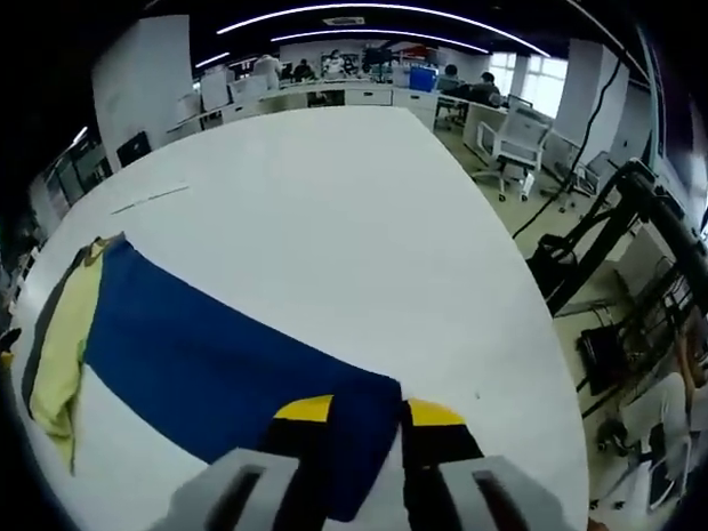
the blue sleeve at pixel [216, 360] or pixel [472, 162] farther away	pixel [472, 162]
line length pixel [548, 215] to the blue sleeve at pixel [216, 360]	2675 mm
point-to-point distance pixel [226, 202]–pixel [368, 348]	268 mm
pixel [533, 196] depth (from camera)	1984 mm
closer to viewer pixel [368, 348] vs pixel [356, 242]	pixel [368, 348]
